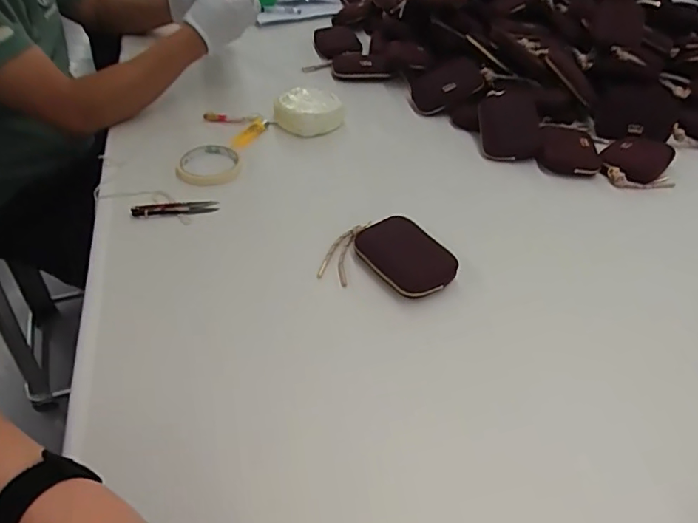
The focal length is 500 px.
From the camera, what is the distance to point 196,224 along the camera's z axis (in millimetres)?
650

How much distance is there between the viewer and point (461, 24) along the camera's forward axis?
104.2 centimetres

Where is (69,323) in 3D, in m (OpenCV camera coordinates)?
(-0.866, 0.194, 1.567)

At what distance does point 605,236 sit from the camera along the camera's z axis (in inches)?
24.63

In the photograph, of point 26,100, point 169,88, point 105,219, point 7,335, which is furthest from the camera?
point 7,335

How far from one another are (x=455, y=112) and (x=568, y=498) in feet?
2.010

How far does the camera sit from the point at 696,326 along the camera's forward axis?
1.739 feet

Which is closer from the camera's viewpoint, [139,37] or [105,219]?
[105,219]

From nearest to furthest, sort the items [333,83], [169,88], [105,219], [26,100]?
[105,219] → [26,100] → [169,88] → [333,83]

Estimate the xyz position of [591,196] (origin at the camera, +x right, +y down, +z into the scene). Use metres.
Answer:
(0.341, -0.092, 0.711)

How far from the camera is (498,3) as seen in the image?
1.048m

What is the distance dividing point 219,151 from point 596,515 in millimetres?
627

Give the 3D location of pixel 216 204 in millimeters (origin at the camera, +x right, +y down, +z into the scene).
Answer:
(-173, -74, 660)

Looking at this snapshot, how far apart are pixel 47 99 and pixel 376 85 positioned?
0.542 meters

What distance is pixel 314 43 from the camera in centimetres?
103.6

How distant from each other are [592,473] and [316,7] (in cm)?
112.9

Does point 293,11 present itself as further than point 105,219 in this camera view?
Yes

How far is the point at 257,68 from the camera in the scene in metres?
0.990

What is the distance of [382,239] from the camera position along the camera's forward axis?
0.596m

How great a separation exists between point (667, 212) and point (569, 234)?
17.5 centimetres

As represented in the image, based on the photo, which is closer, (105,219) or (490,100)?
(105,219)

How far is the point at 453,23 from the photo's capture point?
1030 millimetres

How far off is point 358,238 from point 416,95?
1.343ft
